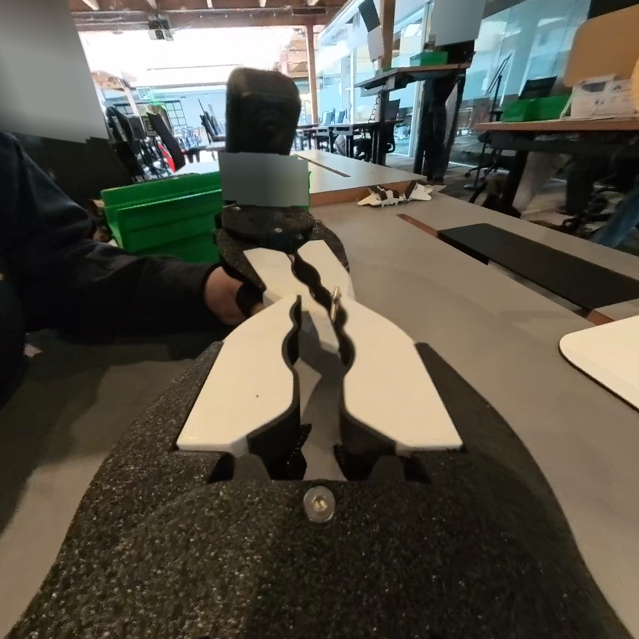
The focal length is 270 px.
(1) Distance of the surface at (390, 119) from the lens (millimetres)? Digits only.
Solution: 3685
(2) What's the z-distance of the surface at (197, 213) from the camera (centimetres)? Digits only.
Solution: 35.5
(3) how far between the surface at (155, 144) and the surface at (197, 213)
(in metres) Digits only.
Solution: 5.113
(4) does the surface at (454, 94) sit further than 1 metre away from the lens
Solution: yes
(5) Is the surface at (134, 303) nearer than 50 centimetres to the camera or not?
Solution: yes
